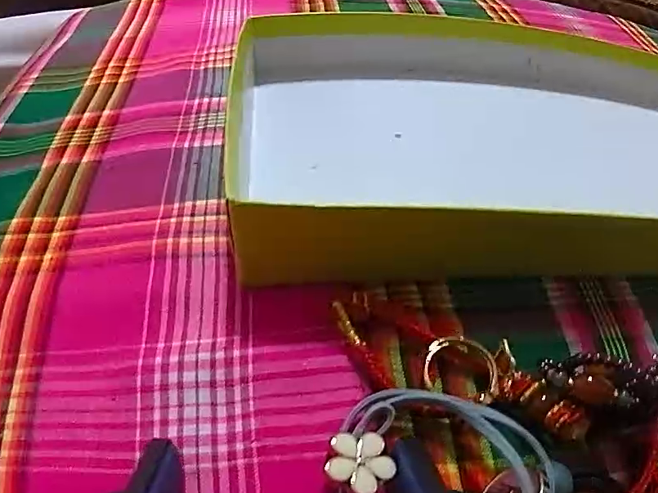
> Would pulling the plaid cloth near column 60, row 312 to the left bring it closer to the centre of the photo?
No
> After exchanging the two side halves of this picture, would the left half contain the part of the plaid cloth near column 60, row 312?
No
